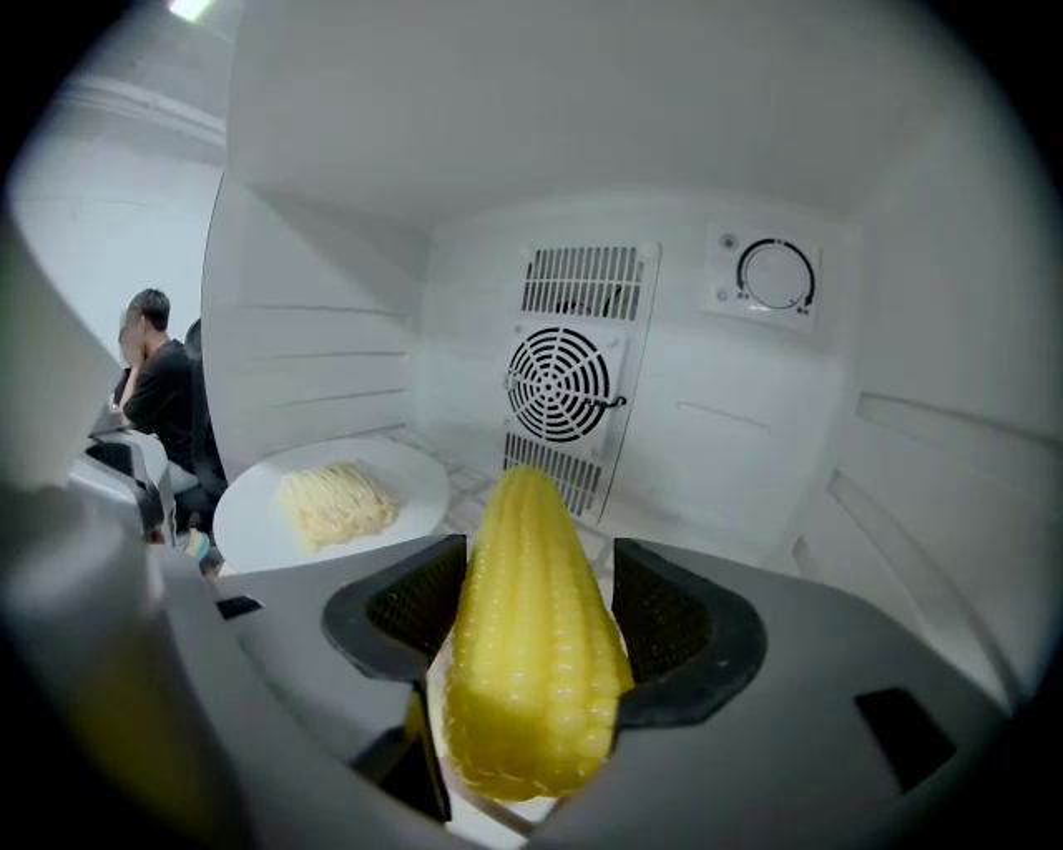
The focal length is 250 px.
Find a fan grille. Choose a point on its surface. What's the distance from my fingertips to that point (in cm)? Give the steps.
Where the fingertips would meet: pixel (517, 536), depth ≈ 10.7 cm
Fan grille: pixel (563, 384), depth ≈ 15.9 cm
Forward = object depth - fingertip depth = 15.9 - 10.7 = 5.2 cm
Right of the fingertips ≈ 2.7 cm
Down from the fingertips ≈ -7.5 cm
Straight-line distance = sqrt(forward^2 + right^2 + down^2) = sqrt(5.2^2 + 2.7^2 + (-7.5)^2) = 9.5 cm
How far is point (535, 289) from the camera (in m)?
0.168
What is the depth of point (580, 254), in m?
0.145
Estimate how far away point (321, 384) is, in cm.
18.5
